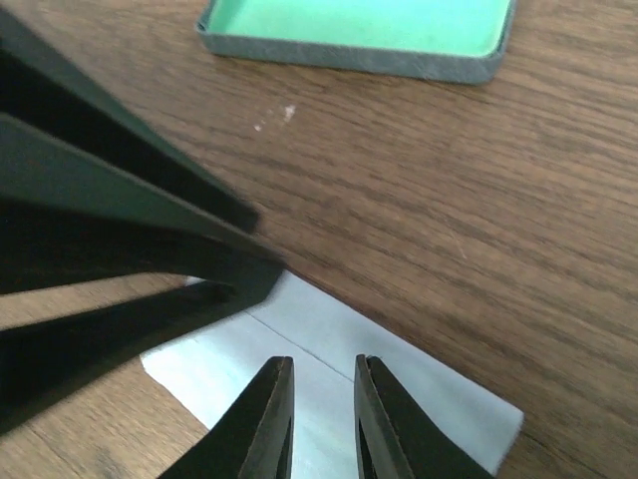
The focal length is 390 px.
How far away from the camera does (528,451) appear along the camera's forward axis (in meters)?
0.12

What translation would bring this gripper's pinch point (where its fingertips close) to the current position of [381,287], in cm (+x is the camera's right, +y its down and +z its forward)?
(2.4, -1.5, 6.1)

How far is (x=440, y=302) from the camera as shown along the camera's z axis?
0.15 meters

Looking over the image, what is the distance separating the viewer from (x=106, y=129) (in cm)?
7.7

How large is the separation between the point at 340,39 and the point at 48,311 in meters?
0.20

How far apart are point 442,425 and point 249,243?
0.317ft

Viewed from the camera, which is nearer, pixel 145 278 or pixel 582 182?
pixel 582 182

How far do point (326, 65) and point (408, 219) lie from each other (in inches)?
3.82

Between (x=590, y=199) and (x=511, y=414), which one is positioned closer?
(x=511, y=414)

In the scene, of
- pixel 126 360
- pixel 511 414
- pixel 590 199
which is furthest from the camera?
pixel 590 199

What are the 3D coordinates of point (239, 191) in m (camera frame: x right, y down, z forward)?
(-0.037, -0.023, 0.187)

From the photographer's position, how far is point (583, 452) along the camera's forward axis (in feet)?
0.40

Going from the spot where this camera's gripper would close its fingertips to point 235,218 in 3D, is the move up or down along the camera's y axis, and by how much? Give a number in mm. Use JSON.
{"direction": "up", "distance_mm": 40}

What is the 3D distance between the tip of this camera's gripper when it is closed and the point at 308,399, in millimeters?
55

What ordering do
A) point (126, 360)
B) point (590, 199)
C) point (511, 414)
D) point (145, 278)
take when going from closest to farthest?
1. point (126, 360)
2. point (511, 414)
3. point (590, 199)
4. point (145, 278)

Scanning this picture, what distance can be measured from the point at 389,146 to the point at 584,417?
0.419ft

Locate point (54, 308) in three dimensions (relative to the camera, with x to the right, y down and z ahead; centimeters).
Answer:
(-12.4, 3.3, 18.1)

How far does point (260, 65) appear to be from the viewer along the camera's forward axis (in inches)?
8.58

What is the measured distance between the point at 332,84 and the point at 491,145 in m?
0.09

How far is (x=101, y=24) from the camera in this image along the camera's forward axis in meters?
0.26

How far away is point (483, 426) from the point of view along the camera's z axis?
0.425 ft

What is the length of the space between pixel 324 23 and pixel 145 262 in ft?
0.66

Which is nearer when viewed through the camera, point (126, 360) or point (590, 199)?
point (126, 360)

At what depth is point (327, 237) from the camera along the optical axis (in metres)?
0.17

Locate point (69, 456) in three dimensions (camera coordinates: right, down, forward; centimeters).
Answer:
(-9.8, 8.6, 15.3)

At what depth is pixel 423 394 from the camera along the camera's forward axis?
0.14 m

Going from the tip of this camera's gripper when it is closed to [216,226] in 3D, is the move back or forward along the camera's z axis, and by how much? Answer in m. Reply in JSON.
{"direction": "back", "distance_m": 0.017}
